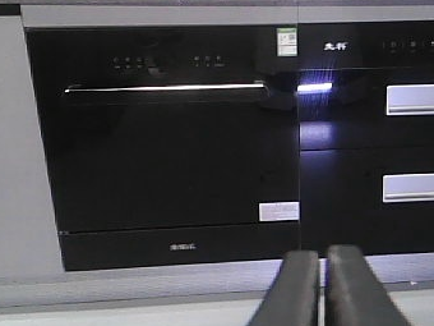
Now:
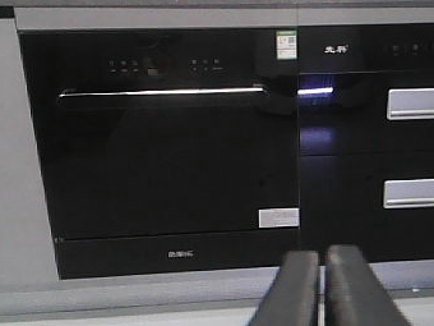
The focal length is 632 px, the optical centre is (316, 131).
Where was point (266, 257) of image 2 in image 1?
[267, 250]
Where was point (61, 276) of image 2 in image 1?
[66, 269]
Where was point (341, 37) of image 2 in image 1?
[340, 34]
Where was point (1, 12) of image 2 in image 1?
[8, 9]
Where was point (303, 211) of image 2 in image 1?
[303, 205]
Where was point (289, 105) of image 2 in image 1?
[289, 101]
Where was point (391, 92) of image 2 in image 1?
[389, 88]
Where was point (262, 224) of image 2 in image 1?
[263, 217]
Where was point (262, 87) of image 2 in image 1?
[263, 83]
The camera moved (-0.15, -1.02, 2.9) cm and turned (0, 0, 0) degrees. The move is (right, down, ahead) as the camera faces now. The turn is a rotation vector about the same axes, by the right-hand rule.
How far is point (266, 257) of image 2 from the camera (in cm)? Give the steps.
In image 1: (267, 250)
Lens distortion: small
Without the rotation = (267, 250) rotated by (0, 0, 0) degrees = (267, 250)
Parallax in y = 250 − 257 = -7 px, too small to triangulate
Estimated depth ≈ 158.9 cm
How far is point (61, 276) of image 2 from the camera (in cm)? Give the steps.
In image 1: (66, 269)
Lens distortion: small
Without the rotation = (66, 269) rotated by (0, 0, 0) degrees = (66, 269)
Parallax in y = 269 − 276 = -7 px, too small to triangulate
Estimated depth ≈ 154.2 cm
